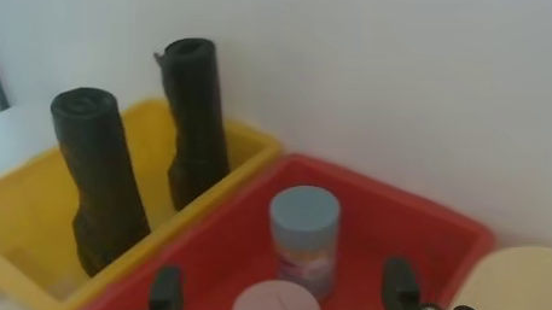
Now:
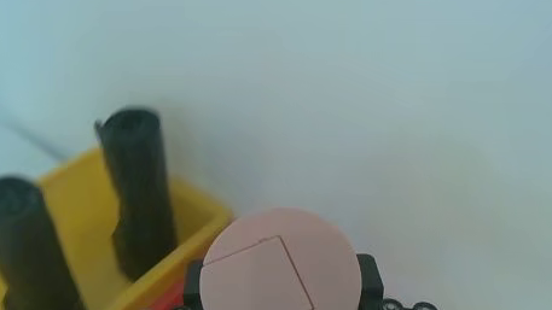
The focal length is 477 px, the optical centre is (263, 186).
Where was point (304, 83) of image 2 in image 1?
out of view
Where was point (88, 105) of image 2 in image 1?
[138, 58]
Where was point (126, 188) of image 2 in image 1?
[185, 111]
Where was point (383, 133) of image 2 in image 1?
[434, 30]
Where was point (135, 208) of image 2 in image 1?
[193, 132]
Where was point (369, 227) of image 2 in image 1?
[419, 134]
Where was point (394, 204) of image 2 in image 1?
[445, 104]
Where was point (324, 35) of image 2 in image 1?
out of view
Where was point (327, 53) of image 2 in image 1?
out of view
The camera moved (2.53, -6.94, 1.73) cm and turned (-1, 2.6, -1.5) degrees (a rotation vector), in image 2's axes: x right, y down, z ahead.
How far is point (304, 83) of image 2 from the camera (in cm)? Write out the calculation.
In image 1: out of view, so can't triangulate
Depth by eye: about 30.3 cm
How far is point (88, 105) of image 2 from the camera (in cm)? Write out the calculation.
In image 1: (138, 58)
Lens distortion: small
Corrected for the turn = (138, 58) rotated by (1, -2.6, 1.5) degrees = (117, 44)
Disparity in y = 44 - 105 = -61 px
Pixels from centre = 44 - 186 = -142 px
Depth = (focal length * move down - pixels from centre * move ahead) / disparity = (477 * (-6.94) - (-142) * 1.73) / (-61) = (-3310.38 - (-245.66)) / (-61) = -3064.72 / (-61) = 50.2 cm
